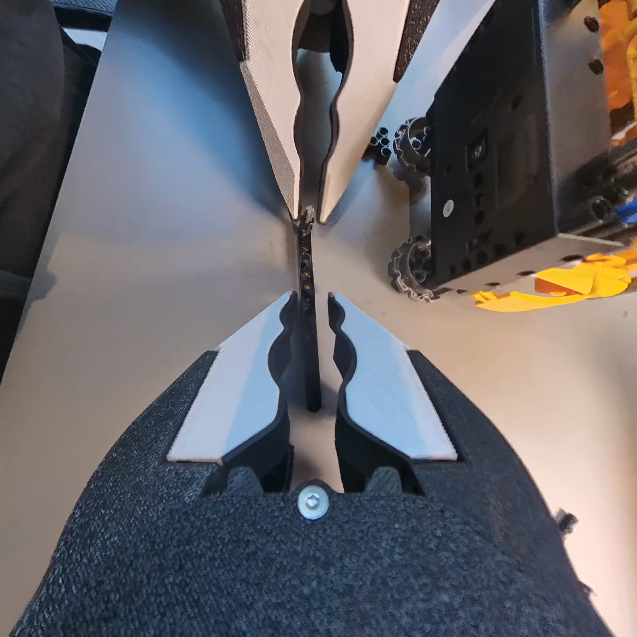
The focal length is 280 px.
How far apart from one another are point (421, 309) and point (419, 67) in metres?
0.19

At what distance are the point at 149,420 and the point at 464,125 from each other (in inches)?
6.31

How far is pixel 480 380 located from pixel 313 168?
0.17 m

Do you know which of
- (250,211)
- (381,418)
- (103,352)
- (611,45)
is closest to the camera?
(381,418)

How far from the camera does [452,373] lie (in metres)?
0.16

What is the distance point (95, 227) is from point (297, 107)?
0.12 metres

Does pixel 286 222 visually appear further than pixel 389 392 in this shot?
Yes

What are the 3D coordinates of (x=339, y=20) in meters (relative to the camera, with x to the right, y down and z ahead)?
(0.008, -0.121, 0.116)

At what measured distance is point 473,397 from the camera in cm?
16.2

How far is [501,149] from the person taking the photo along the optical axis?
101 mm

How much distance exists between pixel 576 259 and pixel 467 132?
0.225 feet

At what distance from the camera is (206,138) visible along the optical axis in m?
0.17

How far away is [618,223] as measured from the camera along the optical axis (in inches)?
2.88

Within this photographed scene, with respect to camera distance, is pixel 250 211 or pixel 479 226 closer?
pixel 479 226

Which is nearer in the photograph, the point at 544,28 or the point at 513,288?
the point at 544,28

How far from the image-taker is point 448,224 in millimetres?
126

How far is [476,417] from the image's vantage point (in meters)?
0.07

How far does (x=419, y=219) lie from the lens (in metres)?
0.18

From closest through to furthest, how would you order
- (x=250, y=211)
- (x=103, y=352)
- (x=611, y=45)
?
(x=611, y=45), (x=103, y=352), (x=250, y=211)

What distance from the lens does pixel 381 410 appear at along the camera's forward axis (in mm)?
74

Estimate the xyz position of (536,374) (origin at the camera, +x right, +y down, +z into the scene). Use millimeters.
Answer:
(134, 35, 171)

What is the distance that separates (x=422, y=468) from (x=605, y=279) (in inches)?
5.66

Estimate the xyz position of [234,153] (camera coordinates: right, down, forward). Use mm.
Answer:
(-53, -102, 176)
